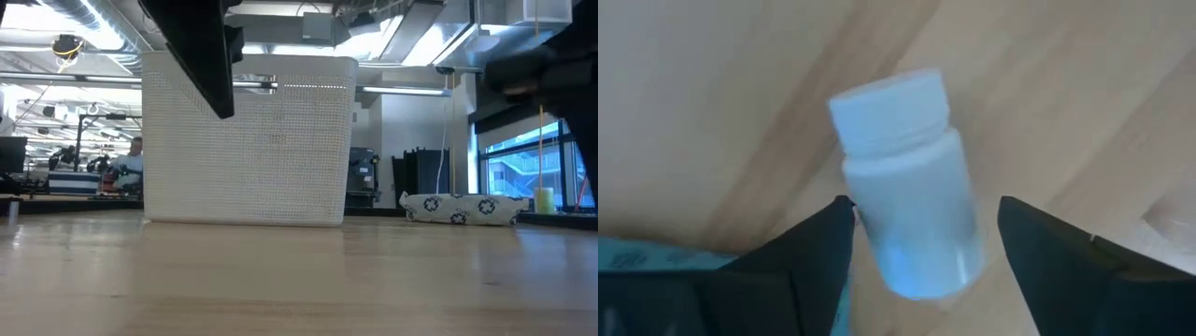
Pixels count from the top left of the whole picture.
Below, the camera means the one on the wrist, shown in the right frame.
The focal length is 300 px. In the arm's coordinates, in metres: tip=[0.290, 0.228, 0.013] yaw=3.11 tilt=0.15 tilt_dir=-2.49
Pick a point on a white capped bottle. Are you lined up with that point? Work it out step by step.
White capped bottle: pixel (911, 202)
Spot straight below the gripper: (925, 220)
Offset right in the image ≈ -0.008 m
Offset up in the image ≈ 0.015 m
Image right, in the arm's axes = (cos(yaw), sin(yaw)) = (cos(3.11), sin(3.11)) = (-1.000, 0.032)
Image up, in the arm's axes = (-sin(yaw), cos(yaw)) = (-0.032, -1.000)
Move = offset right × image right + offset up × image up = -0.008 × (-1.000, 0.032) + 0.015 × (-0.032, -1.000) = (0.008, -0.015) m
Goal = tip + move = (0.290, 0.228) + (0.008, -0.015) = (0.298, 0.213) m
Distance to move = √(0.008² + (-0.015)²) = 0.017 m
Lined up (within 0.02 m)? 0.017 < 0.02, so yes
